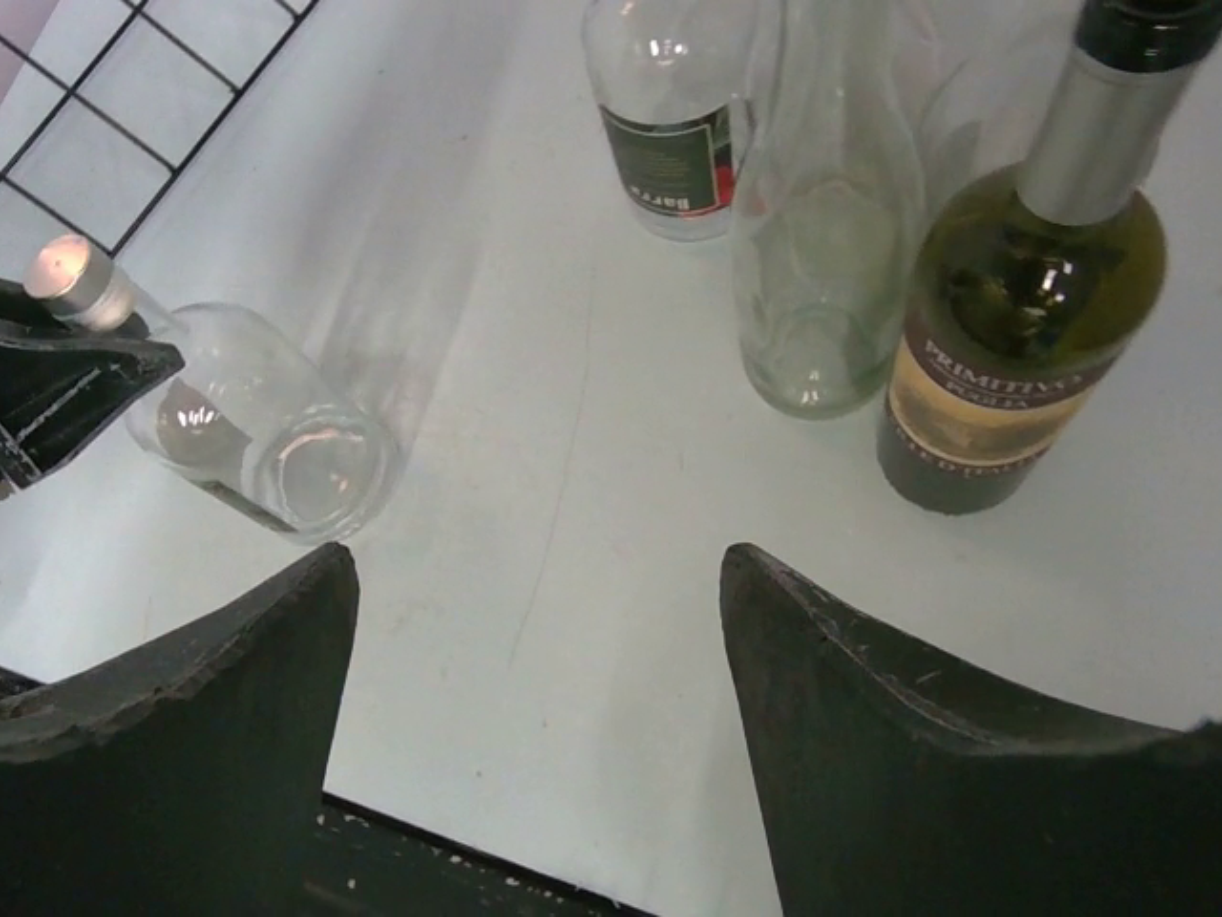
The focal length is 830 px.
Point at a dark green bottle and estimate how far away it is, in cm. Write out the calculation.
Pixel: (1039, 272)
Edges: (973, 182), (1152, 307)
Span in the image = √((1152 − 973)² + (307 − 182)²) = 218 px
Actual span ≈ 6.6 cm
Depth = focal length × actual span / span in the image = 830 × 6.6 / 218 = 25.1 cm
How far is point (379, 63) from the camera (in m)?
0.663
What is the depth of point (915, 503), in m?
0.423
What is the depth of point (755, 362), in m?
0.434
